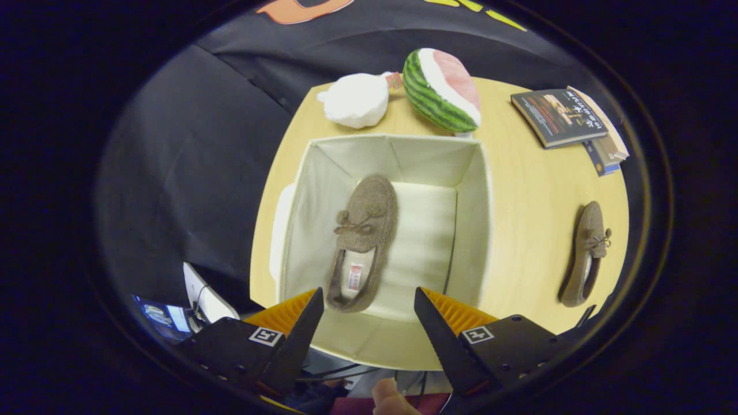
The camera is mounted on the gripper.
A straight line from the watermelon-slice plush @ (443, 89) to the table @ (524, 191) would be 257 mm long.
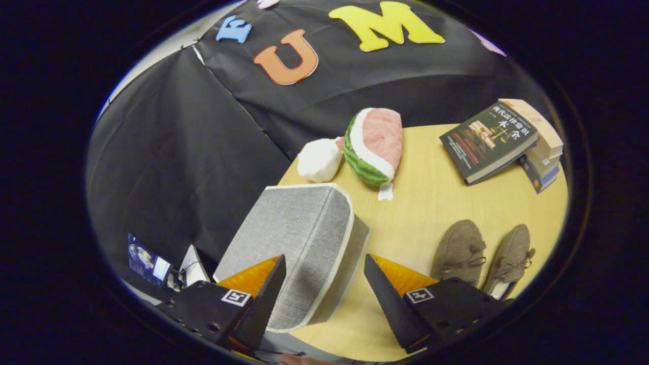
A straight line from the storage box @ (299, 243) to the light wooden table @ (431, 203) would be 284 mm long.
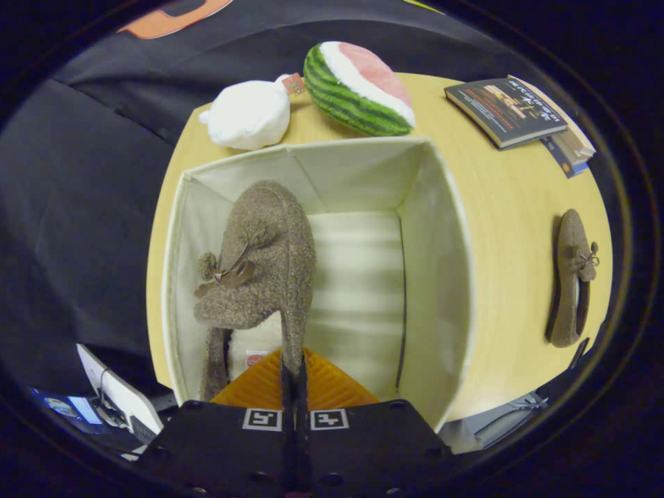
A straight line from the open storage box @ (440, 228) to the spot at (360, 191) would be 99 mm long.
